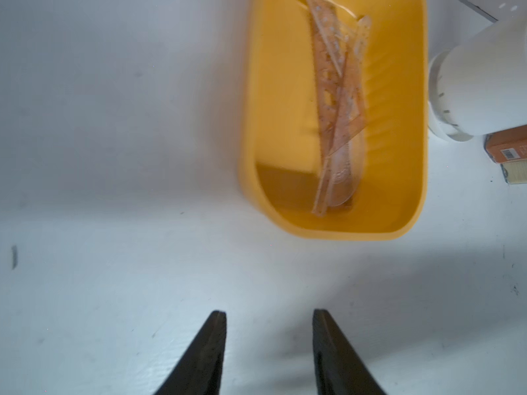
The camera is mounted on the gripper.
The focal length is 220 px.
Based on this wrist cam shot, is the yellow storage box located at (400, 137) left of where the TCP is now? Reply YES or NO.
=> NO
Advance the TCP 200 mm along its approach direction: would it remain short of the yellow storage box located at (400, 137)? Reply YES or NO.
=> NO
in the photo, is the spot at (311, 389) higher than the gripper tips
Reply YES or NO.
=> NO
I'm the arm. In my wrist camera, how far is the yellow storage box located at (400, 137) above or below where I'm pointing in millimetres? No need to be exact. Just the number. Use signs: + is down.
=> -37
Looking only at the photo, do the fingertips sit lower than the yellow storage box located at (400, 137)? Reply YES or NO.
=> YES
